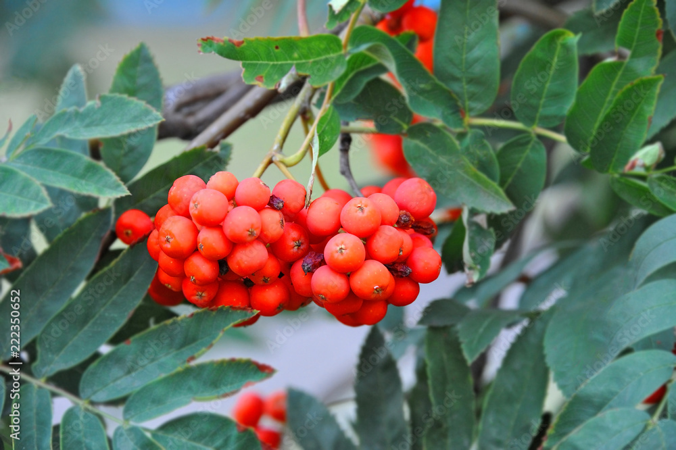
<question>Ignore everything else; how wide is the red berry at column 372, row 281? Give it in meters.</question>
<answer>roughly 0.010 m</answer>
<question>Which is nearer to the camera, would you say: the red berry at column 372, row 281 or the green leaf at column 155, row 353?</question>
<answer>the red berry</answer>
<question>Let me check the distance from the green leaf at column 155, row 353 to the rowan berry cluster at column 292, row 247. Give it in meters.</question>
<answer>roughly 0.055 m</answer>
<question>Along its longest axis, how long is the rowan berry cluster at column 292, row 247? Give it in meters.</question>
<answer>roughly 0.074 m</answer>
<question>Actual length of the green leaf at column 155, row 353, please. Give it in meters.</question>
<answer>roughly 0.049 m</answer>
